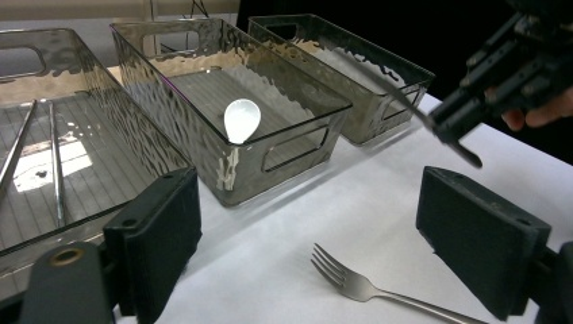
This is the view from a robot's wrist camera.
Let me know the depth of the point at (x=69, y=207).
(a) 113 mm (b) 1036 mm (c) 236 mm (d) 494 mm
(c) 236 mm
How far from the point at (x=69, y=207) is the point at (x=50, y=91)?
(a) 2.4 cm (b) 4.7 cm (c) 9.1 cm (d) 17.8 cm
(d) 17.8 cm
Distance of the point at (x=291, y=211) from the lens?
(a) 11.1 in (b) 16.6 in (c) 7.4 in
(a) 11.1 in
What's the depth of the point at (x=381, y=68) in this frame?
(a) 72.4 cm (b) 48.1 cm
(b) 48.1 cm
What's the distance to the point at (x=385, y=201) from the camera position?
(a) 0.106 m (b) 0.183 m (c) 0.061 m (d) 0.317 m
(d) 0.317 m
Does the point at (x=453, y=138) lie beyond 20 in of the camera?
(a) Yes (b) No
(b) No
